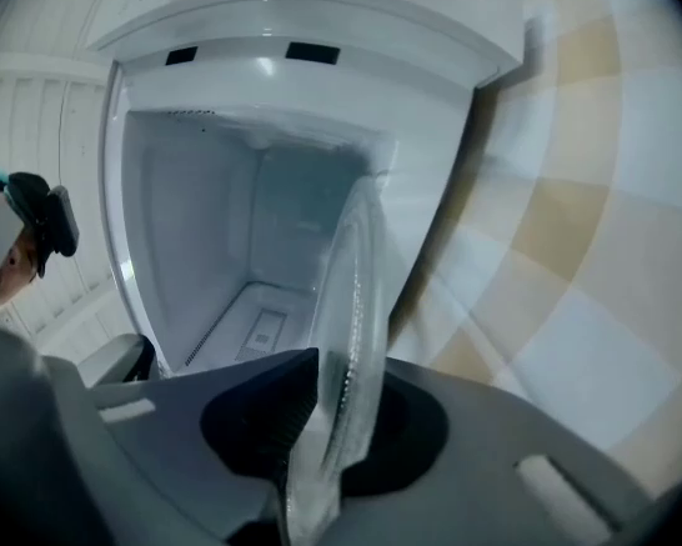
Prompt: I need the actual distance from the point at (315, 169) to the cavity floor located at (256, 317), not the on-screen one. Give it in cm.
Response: ~29.8 cm.

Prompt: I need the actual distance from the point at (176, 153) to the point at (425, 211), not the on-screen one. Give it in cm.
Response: ~21.7 cm.

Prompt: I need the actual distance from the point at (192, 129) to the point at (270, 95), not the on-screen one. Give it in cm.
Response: ~13.2 cm.

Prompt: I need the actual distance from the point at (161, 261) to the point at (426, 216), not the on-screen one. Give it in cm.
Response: ~24.5 cm.

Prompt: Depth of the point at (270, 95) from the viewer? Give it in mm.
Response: ~64 mm.

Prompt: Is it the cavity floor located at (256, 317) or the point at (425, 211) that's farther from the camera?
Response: The cavity floor located at (256, 317).

